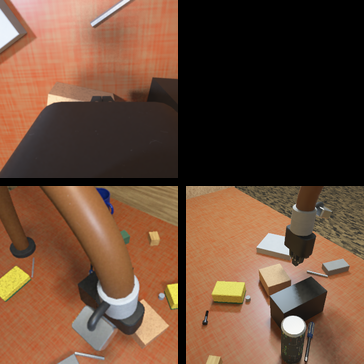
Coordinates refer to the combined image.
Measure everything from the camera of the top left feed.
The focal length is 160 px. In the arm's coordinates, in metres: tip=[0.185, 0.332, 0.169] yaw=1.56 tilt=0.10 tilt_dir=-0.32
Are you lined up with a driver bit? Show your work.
Driver bit: at (109, 12)
Spot straight below the gripper: (100, 75)
Offset right in the image ≈ 0.009 m
Offset up in the image ≈ 0.085 m
Image right, in the arm's axes = (cos(yaw), sin(yaw)) = (cos(1.56), sin(1.56)) = (0.011, 1.000)
Image up, in the arm's axes = (-sin(yaw), cos(yaw)) = (-1.000, 0.011)
Move = offset right × image right + offset up × image up = 0.009 × (0.011, 1.000) + 0.085 × (-1.000, 0.011) = (-0.085, 0.010) m
Target = tip + move = (0.185, 0.332) + (-0.085, 0.010) = (0.100, 0.342) m
Distance to move = √((-0.085)² + 0.010²) = 0.086 m
Lined up (within 0.02 m)? 0.086 ≥ 0.02, so no
